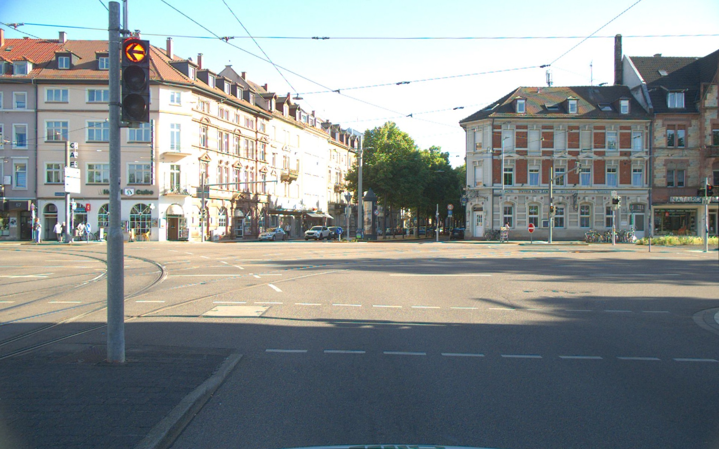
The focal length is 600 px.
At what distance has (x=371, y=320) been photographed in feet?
30.0

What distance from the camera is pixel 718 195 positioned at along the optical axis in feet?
184

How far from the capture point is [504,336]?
8211 mm

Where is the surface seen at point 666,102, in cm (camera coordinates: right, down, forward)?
(2905, -1089, 5846)

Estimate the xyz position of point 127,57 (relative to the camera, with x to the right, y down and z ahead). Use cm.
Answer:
(-239, -157, 607)

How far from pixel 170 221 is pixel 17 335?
54.4m

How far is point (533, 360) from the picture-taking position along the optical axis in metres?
6.82

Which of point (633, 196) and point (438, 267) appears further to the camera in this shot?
point (633, 196)

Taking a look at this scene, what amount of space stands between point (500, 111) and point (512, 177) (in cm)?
624

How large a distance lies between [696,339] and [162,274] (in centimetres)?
1325

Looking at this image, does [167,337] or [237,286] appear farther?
[237,286]

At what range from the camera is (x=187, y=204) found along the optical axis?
2307 inches

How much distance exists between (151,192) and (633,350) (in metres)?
55.2

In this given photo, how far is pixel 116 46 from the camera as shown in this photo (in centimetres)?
614

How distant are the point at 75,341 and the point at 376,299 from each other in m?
5.61

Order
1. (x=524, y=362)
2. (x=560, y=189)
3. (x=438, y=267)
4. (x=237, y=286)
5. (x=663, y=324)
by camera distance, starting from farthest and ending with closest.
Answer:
(x=560, y=189), (x=438, y=267), (x=237, y=286), (x=663, y=324), (x=524, y=362)

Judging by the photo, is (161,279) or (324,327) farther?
(161,279)

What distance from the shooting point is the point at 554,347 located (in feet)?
24.7

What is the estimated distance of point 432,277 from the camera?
643 inches

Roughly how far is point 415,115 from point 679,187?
4469 cm

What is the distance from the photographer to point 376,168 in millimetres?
68110

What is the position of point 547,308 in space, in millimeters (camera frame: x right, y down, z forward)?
(3260, 1500, 10814)

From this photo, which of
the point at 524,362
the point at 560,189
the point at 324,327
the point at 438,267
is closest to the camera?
the point at 524,362
